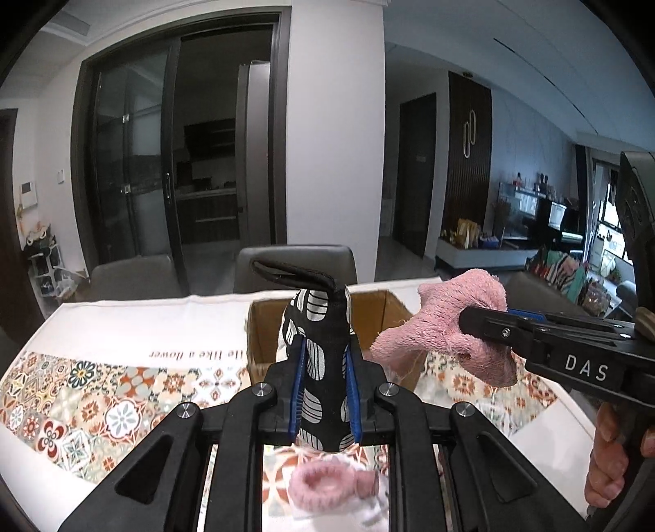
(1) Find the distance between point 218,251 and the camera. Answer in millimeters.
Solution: 3038 millimeters
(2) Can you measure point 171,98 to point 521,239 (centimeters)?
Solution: 407.4 centimeters
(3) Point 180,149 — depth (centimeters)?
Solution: 281.3 centimeters
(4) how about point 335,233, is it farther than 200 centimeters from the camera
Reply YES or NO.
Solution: NO
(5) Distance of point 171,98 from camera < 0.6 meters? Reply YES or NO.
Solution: NO
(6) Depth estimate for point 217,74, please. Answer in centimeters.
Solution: 227.2 centimeters
